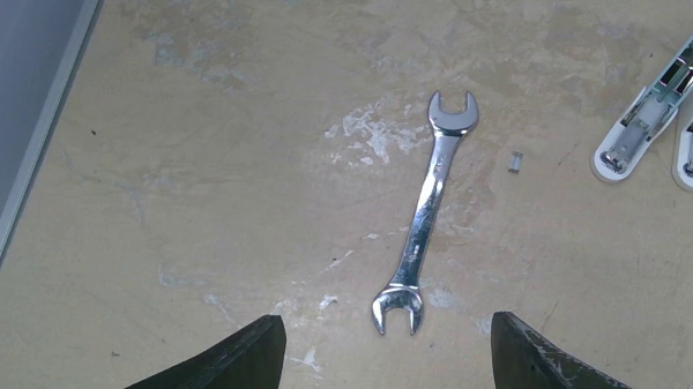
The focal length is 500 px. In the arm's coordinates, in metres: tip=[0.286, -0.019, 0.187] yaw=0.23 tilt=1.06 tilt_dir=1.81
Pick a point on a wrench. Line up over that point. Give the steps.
Wrench: at (452, 125)
Spot straight below the gripper: (399, 340)
Gap right in the image ≈ 0.034 m
Gap up in the image ≈ 0.145 m
Image right, in the arm's axes = (cos(yaw), sin(yaw)) = (cos(0.23), sin(0.23)) = (0.974, 0.228)
Image up, in the arm's axes = (-sin(yaw), cos(yaw)) = (-0.228, 0.974)
Move = gap right * image right + gap up * image up = 0.034 * (0.974, 0.228) + 0.145 * (-0.228, 0.974) = (0.000, 0.149) m
New position = tip + move = (0.286, -0.019) + (0.000, 0.149) = (0.286, 0.130) m
Distance to move = sqrt(0.000^2 + 0.149^2) = 0.149 m
Lined up before the move (within 0.02 m)? 0.149 >= 0.02, so no
